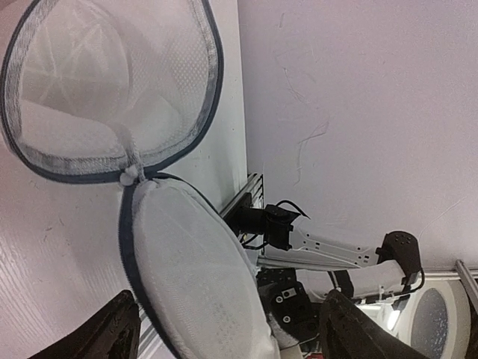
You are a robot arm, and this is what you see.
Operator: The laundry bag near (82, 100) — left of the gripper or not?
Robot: Yes.
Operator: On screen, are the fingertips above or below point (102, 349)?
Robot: The fingertips appear above point (102, 349) in the photo.
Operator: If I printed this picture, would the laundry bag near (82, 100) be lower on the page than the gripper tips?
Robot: No.
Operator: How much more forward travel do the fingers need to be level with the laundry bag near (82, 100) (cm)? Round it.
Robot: 16 cm along the approach axis.
